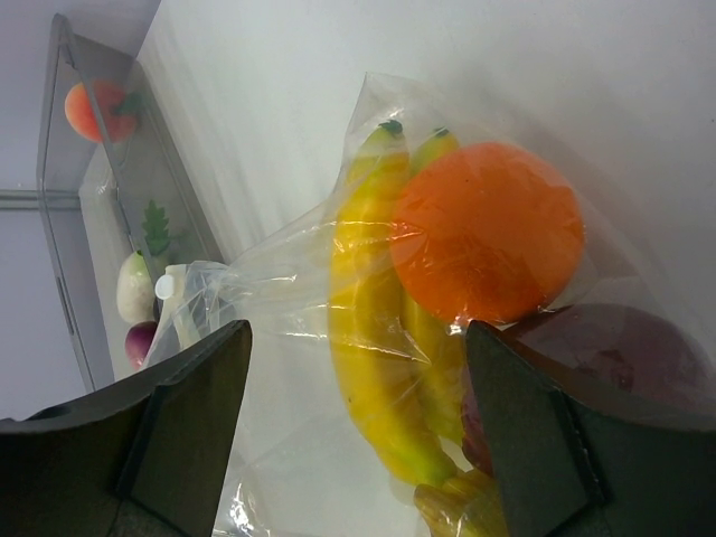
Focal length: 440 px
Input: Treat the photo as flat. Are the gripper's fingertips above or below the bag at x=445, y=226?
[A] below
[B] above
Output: A
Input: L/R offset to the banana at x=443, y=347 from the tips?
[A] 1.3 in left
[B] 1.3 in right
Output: B
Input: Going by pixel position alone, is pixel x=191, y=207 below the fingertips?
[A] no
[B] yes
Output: A
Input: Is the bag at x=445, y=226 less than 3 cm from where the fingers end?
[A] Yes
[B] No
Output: B
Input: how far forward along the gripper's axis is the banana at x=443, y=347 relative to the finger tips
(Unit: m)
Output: 0.008 m
